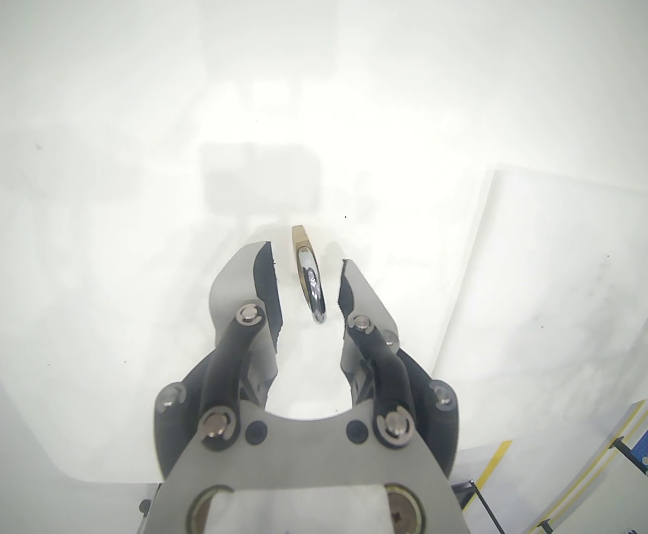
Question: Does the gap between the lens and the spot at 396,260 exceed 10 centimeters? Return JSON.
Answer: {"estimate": true}

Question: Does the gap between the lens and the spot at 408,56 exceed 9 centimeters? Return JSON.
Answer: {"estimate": true}

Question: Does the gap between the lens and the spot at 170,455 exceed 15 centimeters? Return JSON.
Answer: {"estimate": false}

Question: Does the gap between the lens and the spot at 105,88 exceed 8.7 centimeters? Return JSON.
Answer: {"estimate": true}

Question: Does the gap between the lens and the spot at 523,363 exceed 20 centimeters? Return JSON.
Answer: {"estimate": true}

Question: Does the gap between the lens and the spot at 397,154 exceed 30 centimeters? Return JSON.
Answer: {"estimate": false}

